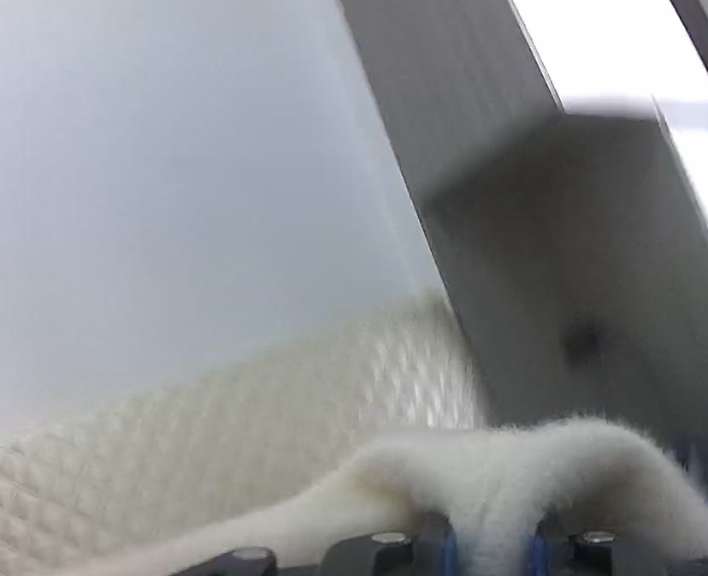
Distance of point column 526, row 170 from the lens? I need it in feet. 5.3 feet
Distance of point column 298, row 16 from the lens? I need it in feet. 5.3 feet
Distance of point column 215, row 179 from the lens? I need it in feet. 4.5 feet
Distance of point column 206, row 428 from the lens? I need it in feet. 3.6 feet
